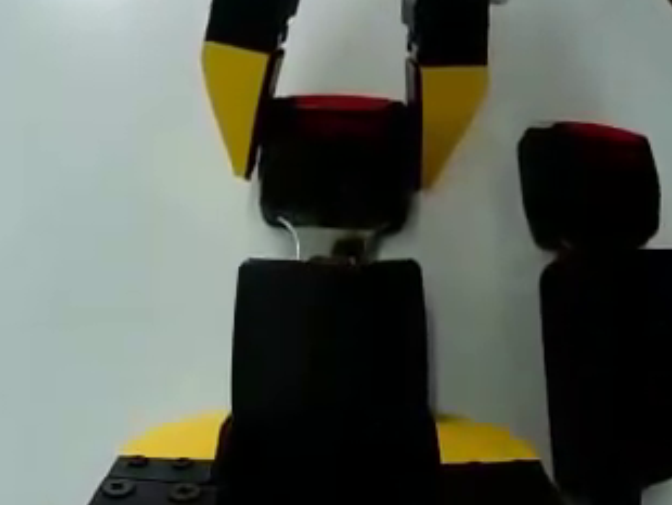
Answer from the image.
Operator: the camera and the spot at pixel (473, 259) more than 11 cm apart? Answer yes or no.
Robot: yes
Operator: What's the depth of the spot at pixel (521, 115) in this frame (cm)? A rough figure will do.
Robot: about 19 cm
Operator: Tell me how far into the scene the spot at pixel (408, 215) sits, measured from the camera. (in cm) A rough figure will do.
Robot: about 16 cm
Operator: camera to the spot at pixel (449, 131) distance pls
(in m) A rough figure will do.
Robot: about 0.14 m
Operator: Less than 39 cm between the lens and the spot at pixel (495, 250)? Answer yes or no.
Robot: yes
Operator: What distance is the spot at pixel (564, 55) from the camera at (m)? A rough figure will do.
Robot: about 0.21 m
